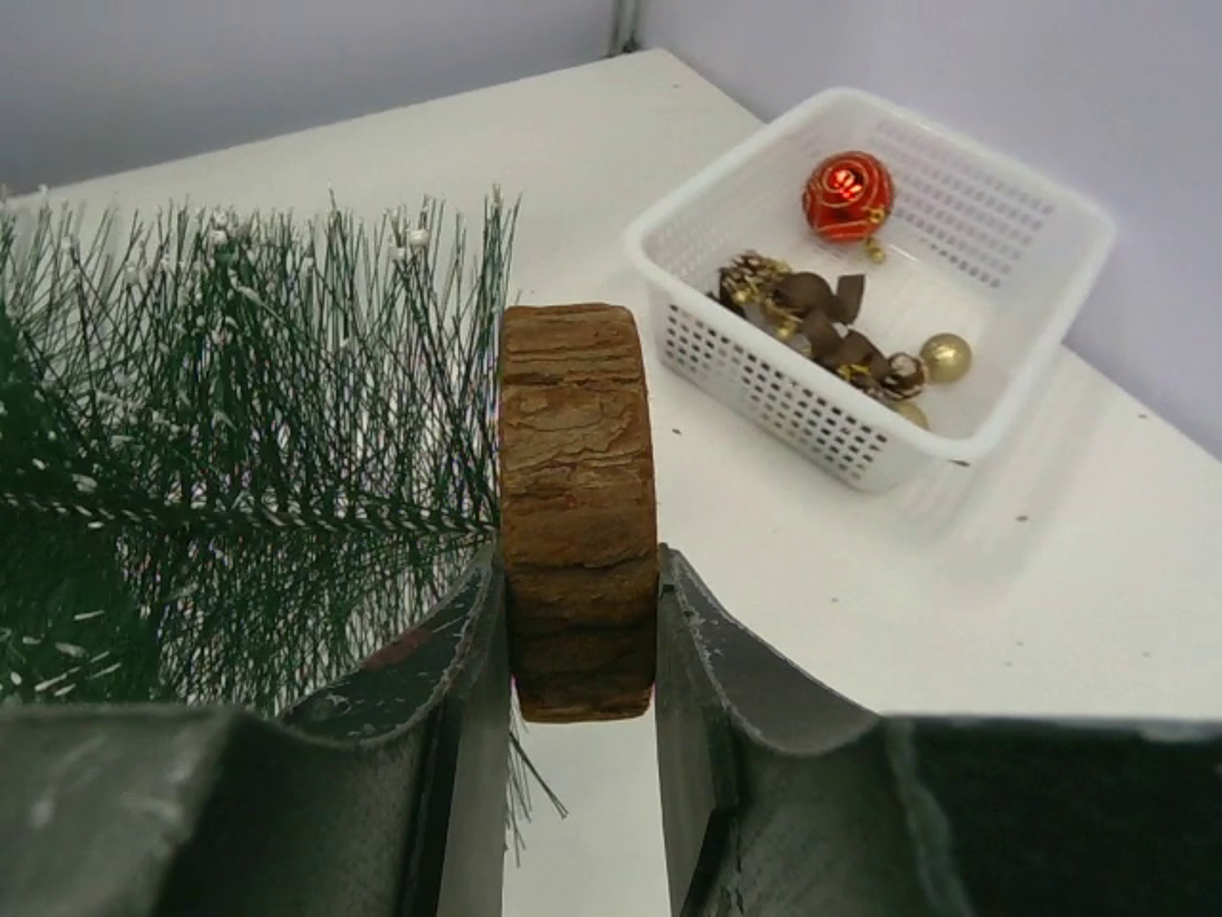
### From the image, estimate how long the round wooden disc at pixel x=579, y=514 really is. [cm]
It measures roughly 7.6 cm.

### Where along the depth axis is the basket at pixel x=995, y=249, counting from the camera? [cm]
About 64.7 cm.

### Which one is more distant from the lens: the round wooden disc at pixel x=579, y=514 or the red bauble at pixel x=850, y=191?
The red bauble sits farther back.

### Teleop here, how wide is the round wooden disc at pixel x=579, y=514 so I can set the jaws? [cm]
Something like 2.5 cm.

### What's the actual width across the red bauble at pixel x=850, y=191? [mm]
Probably around 76 mm.

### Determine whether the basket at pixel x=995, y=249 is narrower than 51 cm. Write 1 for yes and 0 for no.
1

